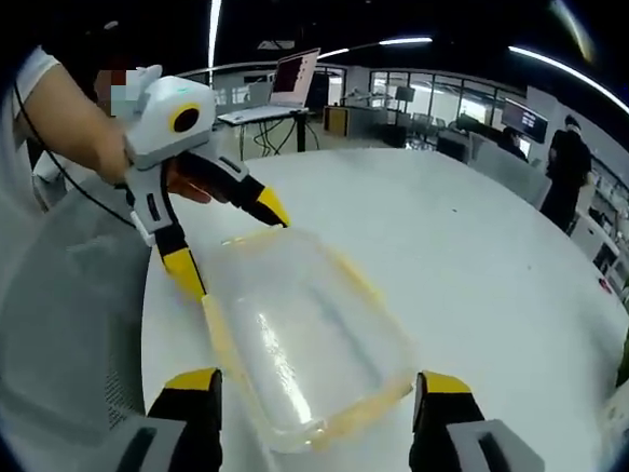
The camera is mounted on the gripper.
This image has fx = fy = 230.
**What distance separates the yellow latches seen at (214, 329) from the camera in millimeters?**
128 millimeters.

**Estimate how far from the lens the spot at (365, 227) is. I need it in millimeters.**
358 millimeters.

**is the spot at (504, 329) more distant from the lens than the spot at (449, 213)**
No.

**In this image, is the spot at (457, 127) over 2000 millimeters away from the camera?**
Yes.

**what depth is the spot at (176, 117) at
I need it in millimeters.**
130 millimeters.

